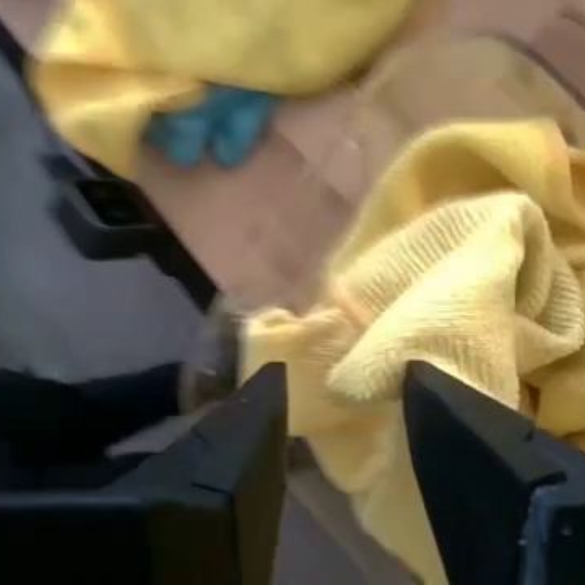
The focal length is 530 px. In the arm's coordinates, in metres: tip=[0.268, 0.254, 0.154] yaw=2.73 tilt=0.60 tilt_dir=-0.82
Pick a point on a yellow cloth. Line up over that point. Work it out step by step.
Yellow cloth: at (494, 233)
Spot straight below the gripper: (388, 364)
Error right in the image ~ 0.014 m
Error up in the image ~ 0.030 m
Image right, in the arm's axes = (cos(yaw), sin(yaw)) = (cos(2.73), sin(2.73)) = (-0.916, 0.400)
Image up, in the arm's axes = (-sin(yaw), cos(yaw)) = (-0.400, -0.916)
Move = error right * image right + error up * image up = 0.014 * (-0.916, 0.400) + 0.030 * (-0.400, -0.916) = (-0.025, -0.022) m
New position = tip + move = (0.268, 0.254) + (-0.025, -0.022) = (0.243, 0.232) m
Length of the move = sqrt((-0.025)**2 + (-0.022)**2) = 0.033 m
Already lined up (within 0.02 m)? 0.033 >= 0.02, so no
